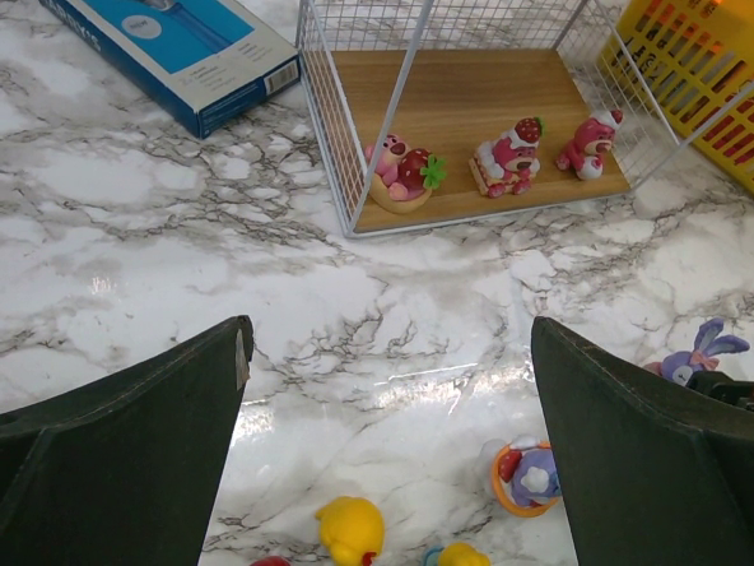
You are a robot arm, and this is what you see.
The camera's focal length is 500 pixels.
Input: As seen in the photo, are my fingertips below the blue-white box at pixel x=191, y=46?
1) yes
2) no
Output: 1)
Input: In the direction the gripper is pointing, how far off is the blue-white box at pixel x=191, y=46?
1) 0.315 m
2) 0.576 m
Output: 1)
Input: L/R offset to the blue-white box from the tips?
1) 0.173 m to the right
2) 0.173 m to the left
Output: 2)
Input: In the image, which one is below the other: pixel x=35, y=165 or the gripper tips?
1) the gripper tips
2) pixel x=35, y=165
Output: 1)
